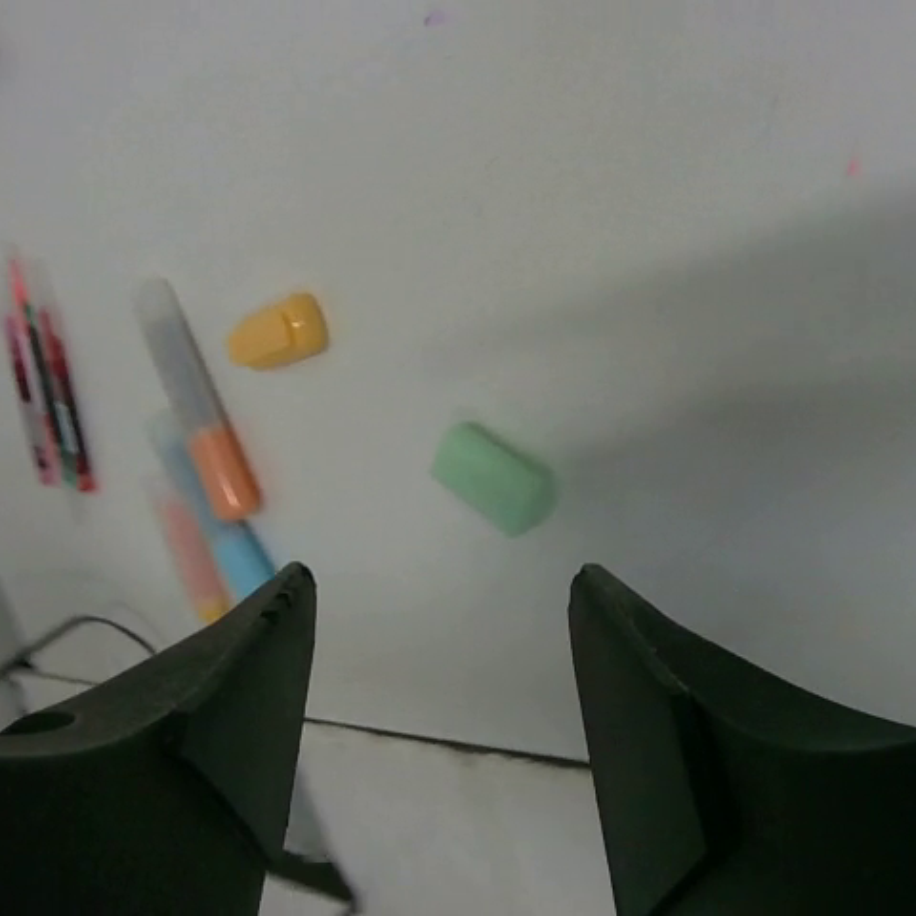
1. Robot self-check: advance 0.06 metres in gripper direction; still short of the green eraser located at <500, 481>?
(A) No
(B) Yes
B
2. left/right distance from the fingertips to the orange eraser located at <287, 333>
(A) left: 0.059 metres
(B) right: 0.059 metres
A
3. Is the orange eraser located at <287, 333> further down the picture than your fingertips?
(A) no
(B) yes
A
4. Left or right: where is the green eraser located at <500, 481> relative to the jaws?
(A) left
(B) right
B
